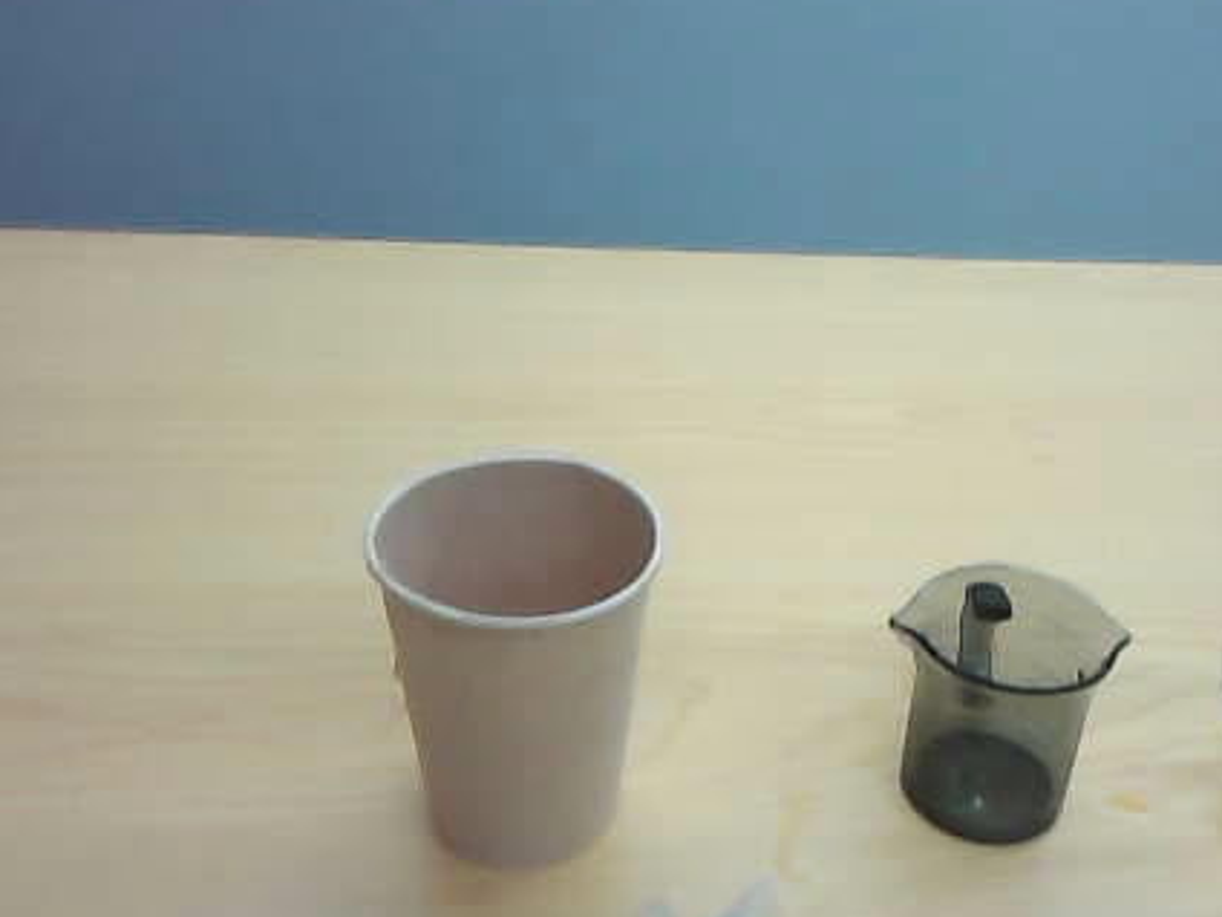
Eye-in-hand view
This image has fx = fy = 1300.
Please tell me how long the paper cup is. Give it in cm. Roughly 11.1 cm.
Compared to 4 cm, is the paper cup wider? yep
